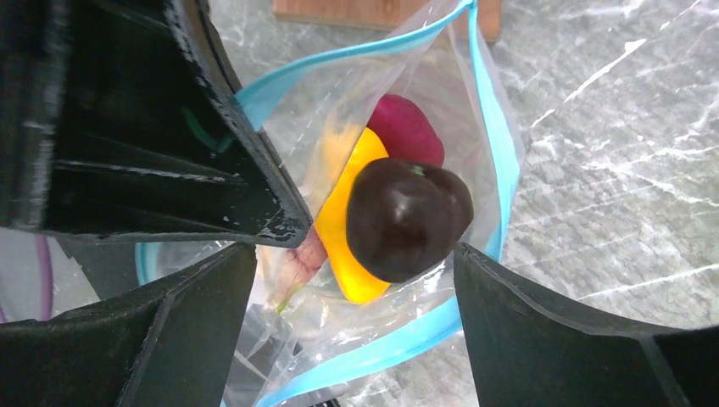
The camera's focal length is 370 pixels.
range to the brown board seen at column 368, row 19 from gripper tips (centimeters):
28.3
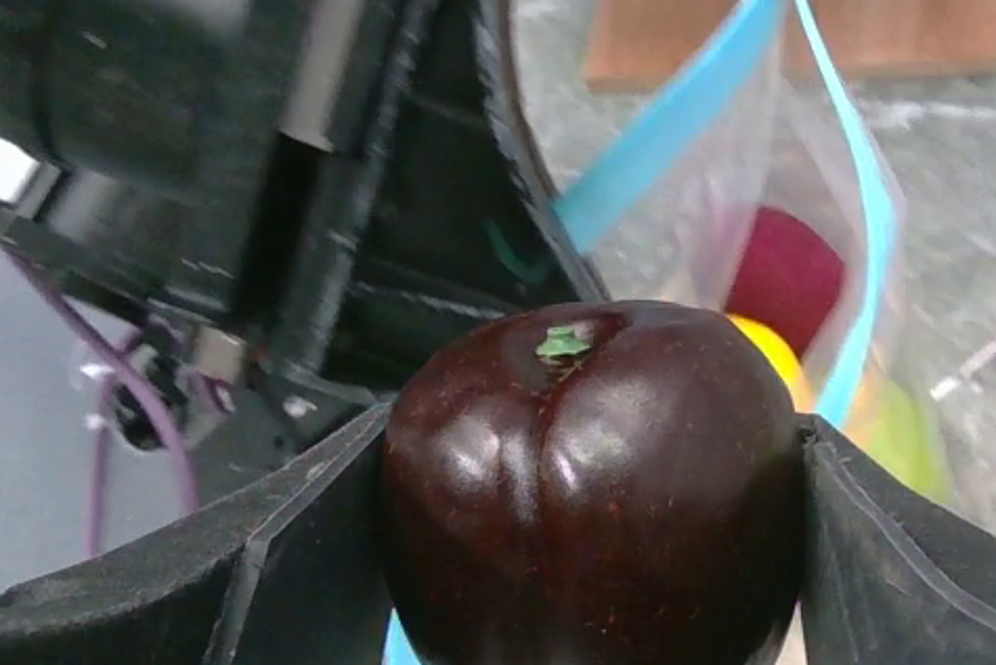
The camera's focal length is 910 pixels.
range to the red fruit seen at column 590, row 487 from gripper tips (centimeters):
4.0
